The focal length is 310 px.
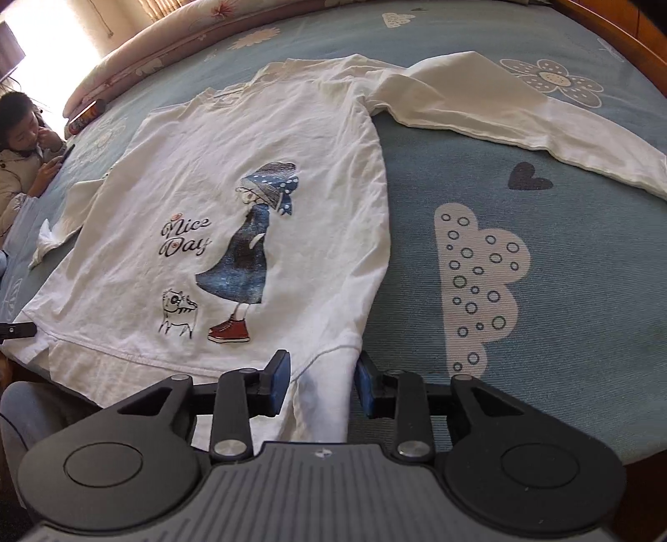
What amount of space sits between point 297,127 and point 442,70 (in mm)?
180

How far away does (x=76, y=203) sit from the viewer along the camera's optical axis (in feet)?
1.390

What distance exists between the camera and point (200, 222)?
0.959 feet

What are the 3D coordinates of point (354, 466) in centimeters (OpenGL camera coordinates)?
(0.6, -3.4, -5.2)

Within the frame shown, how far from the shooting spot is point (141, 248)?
307 mm

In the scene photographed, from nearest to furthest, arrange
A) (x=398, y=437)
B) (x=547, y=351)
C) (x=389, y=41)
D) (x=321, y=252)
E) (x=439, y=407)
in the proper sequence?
(x=398, y=437)
(x=439, y=407)
(x=547, y=351)
(x=321, y=252)
(x=389, y=41)

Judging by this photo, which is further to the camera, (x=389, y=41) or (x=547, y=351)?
(x=389, y=41)

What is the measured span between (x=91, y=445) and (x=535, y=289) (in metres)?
0.233

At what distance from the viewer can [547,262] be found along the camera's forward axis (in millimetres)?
177

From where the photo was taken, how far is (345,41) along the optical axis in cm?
43.8

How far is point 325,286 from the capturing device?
218mm

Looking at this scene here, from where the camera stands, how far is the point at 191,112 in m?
0.456

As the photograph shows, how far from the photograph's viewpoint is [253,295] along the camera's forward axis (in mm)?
234

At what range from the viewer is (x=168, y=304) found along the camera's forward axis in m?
0.258

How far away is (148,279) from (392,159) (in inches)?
10.35

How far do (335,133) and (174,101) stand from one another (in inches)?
18.64

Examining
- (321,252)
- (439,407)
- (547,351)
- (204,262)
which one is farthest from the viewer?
(204,262)

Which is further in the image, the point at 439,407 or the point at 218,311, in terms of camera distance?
the point at 218,311

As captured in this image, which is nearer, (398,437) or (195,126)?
(398,437)

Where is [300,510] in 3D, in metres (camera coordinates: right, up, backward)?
(-0.004, -0.037, -0.041)

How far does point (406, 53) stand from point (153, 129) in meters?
0.454

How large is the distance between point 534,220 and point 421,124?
145 millimetres

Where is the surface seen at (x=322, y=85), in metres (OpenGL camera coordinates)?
(-0.001, 0.262, -0.345)
